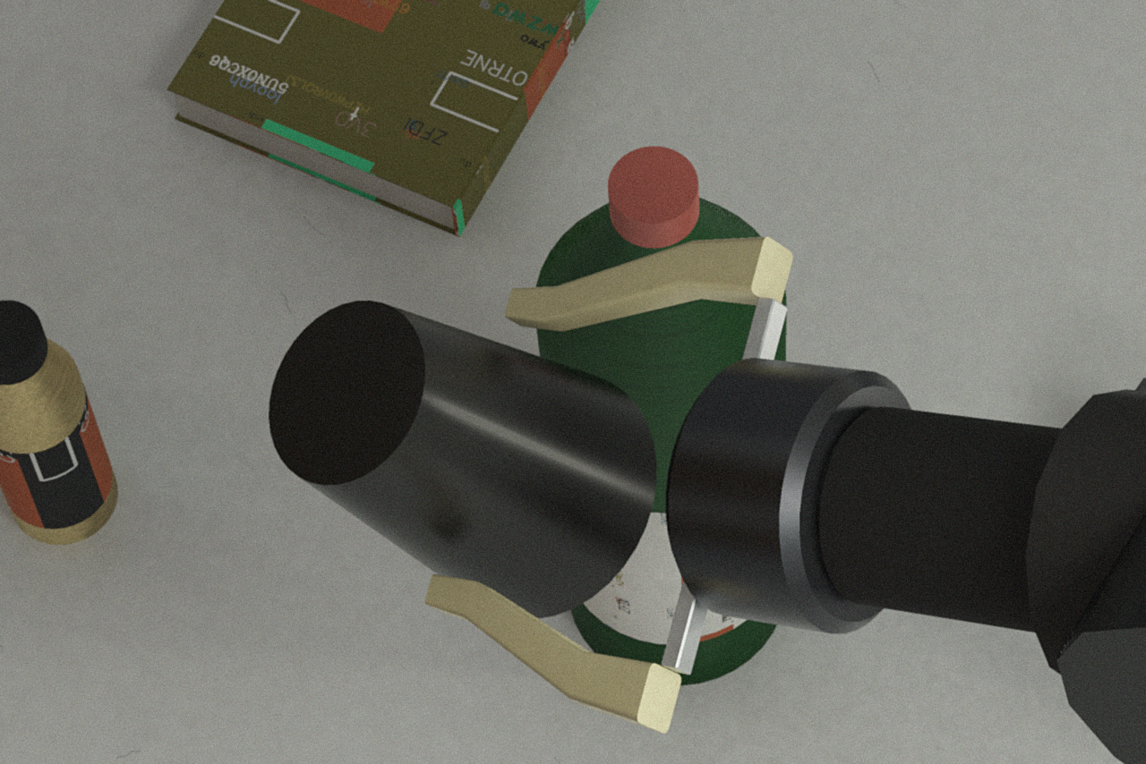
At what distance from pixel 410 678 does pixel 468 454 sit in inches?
15.77

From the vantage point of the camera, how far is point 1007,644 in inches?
58.86

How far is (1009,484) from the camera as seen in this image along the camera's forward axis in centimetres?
100.8

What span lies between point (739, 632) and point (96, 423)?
10.62 inches

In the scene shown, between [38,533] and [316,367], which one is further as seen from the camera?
[38,533]

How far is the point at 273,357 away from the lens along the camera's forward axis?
5.162 feet

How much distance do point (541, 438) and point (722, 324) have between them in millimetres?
159

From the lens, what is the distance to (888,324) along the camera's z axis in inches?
61.67

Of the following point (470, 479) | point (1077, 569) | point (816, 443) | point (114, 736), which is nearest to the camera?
point (1077, 569)

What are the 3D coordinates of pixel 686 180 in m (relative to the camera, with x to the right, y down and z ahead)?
(0.037, -0.067, 1.241)

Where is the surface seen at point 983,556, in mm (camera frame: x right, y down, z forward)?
(110, 47, 1010)

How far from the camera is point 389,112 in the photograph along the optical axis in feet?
5.247

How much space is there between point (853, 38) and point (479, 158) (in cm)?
17.7

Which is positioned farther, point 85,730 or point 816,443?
point 85,730

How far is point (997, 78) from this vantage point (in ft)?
5.319

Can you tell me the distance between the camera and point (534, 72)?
5.271ft

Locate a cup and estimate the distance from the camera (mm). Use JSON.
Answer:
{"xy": [467, 452], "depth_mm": 1113}

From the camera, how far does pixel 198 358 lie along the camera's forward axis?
1.575 meters
